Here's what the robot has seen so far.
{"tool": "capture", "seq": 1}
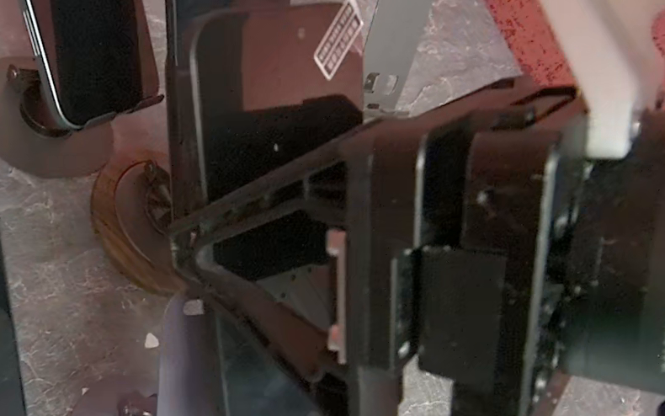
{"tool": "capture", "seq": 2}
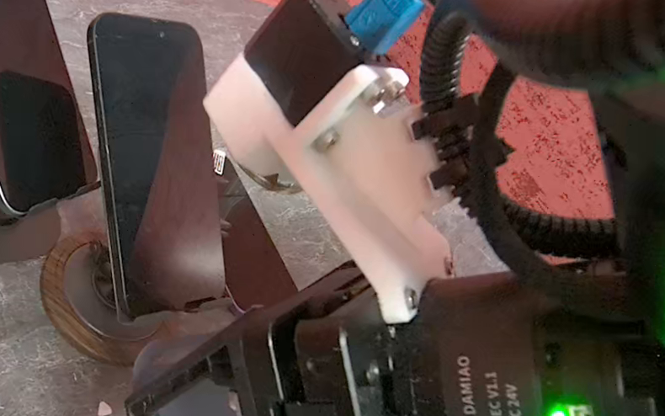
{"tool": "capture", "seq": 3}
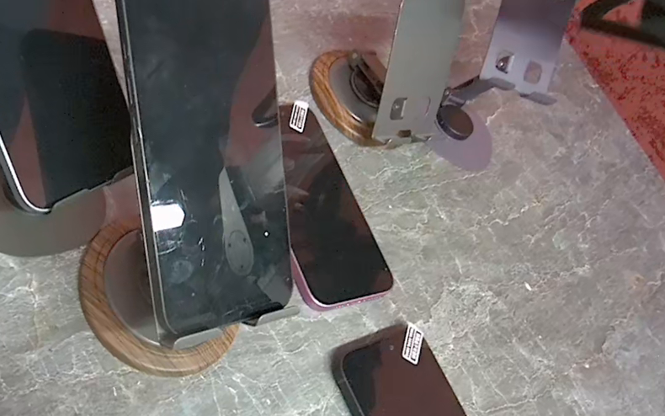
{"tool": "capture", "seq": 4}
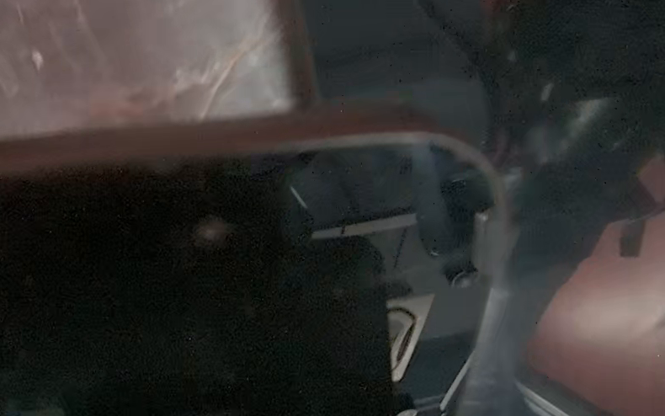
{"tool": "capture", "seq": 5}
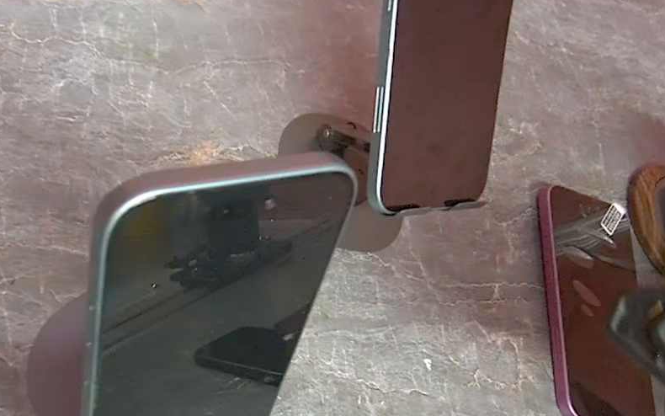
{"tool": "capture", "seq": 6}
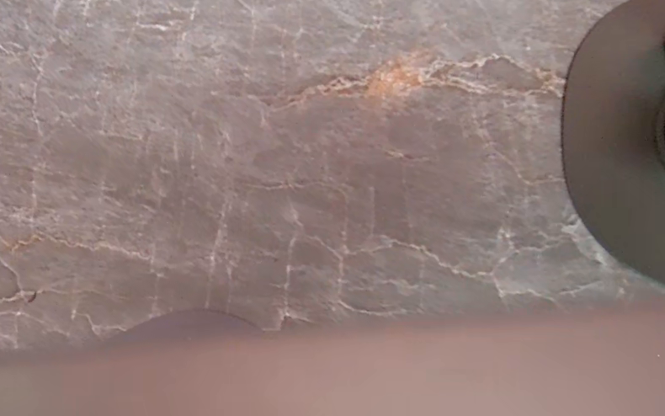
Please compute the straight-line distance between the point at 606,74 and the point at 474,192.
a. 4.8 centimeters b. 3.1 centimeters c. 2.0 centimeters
a.
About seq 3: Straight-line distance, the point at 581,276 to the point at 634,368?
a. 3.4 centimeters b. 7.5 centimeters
b.
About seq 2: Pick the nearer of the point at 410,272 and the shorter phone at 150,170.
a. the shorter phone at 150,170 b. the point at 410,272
b.
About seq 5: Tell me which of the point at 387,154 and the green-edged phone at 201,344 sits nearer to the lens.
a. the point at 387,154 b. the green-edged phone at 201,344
b.
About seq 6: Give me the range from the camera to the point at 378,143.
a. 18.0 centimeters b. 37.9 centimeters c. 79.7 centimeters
a.
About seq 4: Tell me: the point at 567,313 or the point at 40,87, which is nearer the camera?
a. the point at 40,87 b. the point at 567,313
a.
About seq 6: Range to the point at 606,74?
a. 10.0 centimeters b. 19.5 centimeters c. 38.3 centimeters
b.
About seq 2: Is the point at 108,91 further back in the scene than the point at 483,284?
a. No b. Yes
b.
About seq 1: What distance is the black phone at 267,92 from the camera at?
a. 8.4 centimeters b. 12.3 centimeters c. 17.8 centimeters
c.
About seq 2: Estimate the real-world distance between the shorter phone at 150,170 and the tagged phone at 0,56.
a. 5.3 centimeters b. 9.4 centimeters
b.
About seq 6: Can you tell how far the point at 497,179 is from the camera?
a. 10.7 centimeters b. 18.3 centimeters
b.
